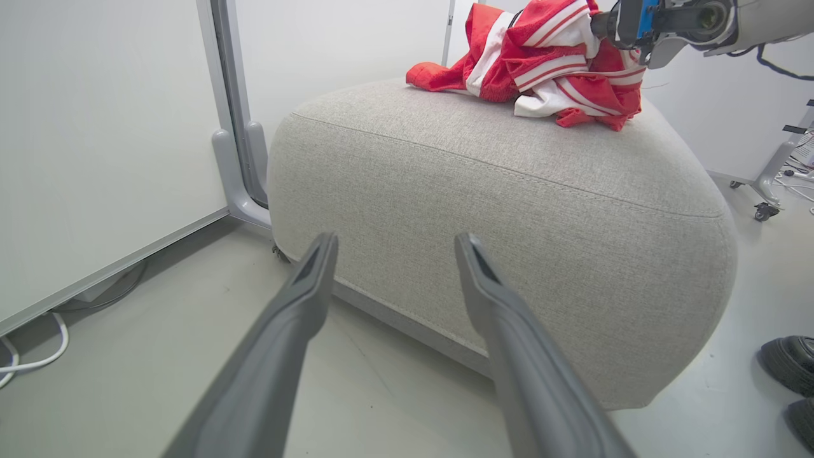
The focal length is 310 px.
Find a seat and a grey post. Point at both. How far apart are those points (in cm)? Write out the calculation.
Seat: pixel (509, 210), depth: about 29.1 cm
Grey post: pixel (235, 128), depth: about 65.9 cm
Offset across the image: about 50.2 cm
Depth offset = 65.9 - 29.1 = 36.8 cm
Straight-line distance = sqrt(offset across the image^2 + depth offset^2) = sqrt(50.2^2 + 36.8^2) = 62.2 cm
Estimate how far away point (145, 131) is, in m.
0.486
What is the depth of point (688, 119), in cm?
117.7
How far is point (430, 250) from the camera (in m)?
0.344
